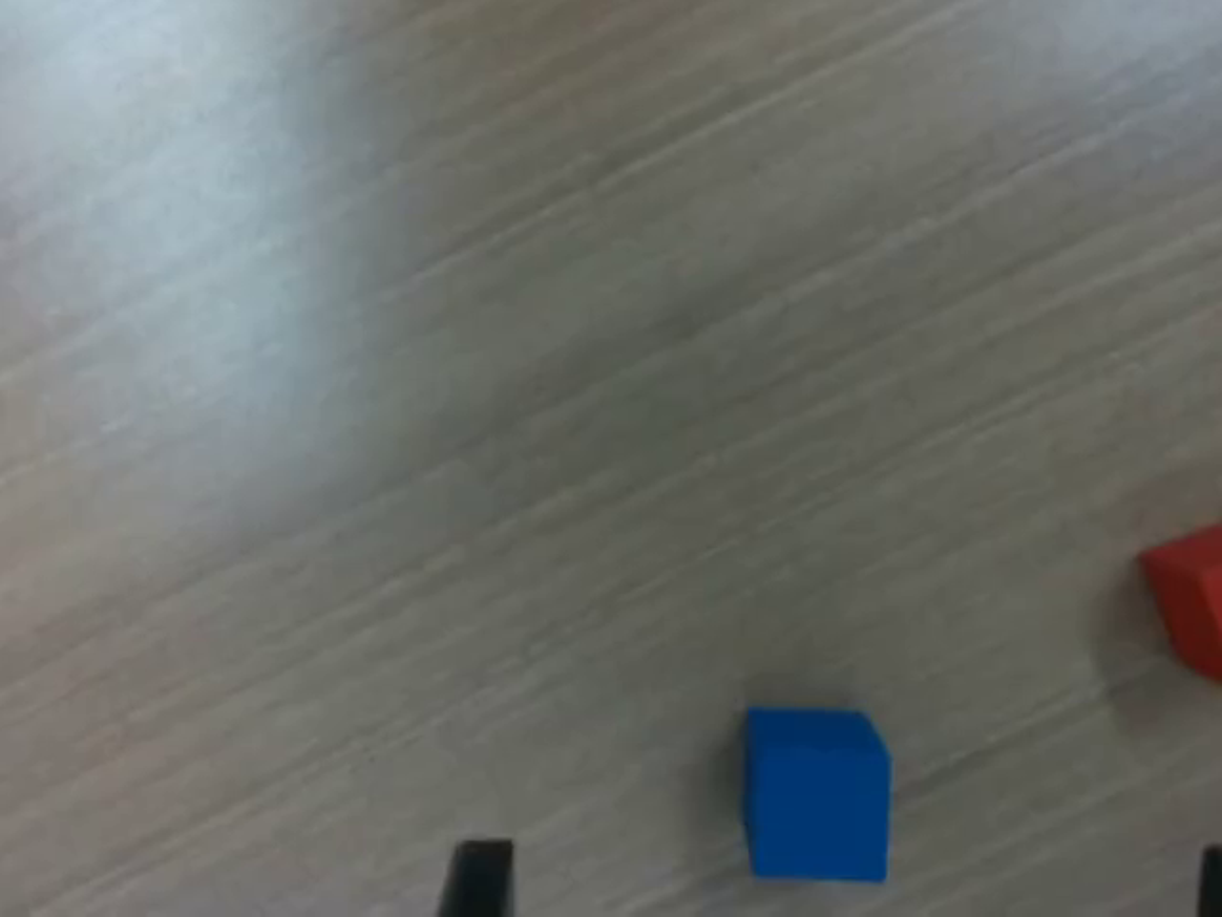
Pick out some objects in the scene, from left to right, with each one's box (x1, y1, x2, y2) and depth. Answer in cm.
1. blue cube: [745, 709, 892, 883], 22.2 cm
2. red cube: [1140, 525, 1222, 680], 22.7 cm

